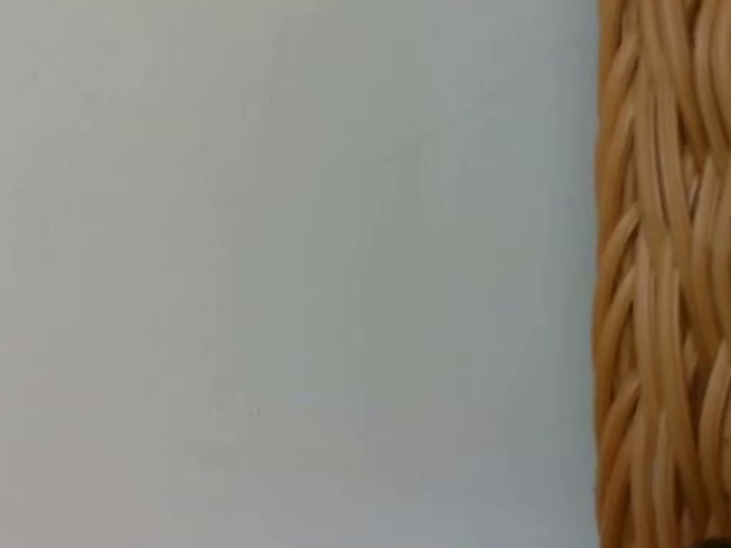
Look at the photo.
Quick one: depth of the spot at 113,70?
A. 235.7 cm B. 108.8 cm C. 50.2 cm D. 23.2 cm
D. 23.2 cm
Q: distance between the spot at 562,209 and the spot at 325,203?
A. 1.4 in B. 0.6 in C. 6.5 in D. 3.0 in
D. 3.0 in
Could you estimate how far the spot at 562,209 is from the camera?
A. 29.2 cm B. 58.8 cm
A. 29.2 cm
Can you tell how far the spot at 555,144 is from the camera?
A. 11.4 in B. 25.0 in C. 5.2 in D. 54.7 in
A. 11.4 in
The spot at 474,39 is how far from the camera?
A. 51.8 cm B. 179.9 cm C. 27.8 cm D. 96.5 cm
C. 27.8 cm
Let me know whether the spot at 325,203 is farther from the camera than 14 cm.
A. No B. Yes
B. Yes
